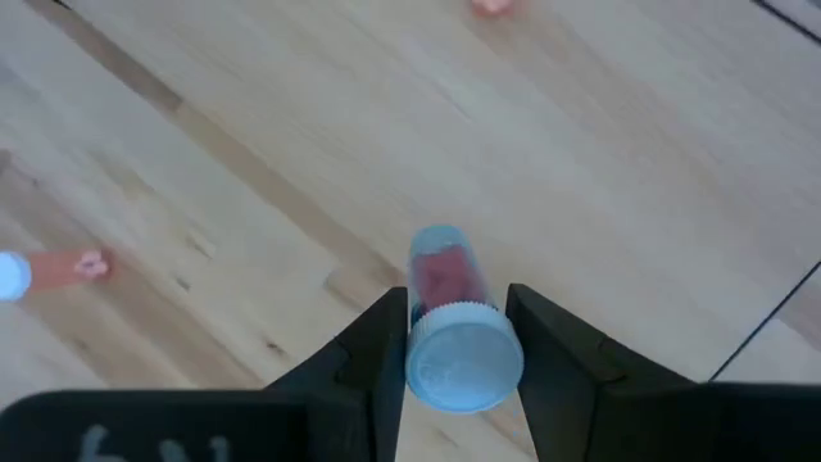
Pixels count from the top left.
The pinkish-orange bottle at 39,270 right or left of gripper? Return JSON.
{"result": "left"}
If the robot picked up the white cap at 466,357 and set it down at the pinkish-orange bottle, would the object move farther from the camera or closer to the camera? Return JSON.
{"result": "farther"}
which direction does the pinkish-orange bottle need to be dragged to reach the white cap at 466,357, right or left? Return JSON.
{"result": "right"}
